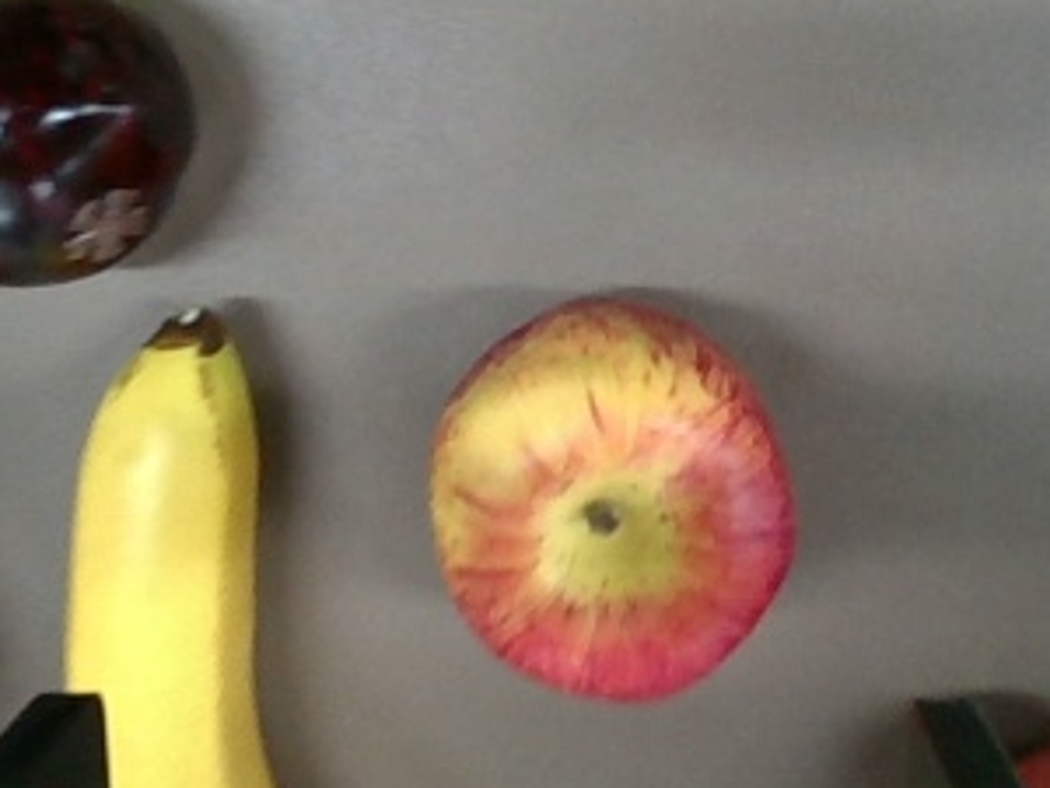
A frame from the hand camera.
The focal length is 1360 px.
As the frame is displayed, does the apple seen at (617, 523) sit down or up from the dark purple fruit seen at (33, 106)? -> down
So in this shot, is the apple right or left of the dark purple fruit seen at (33, 106)? -> right
Is the apple too big across to fit between gripper fingers set to 3 centimetres? Reply YES or NO. -> YES
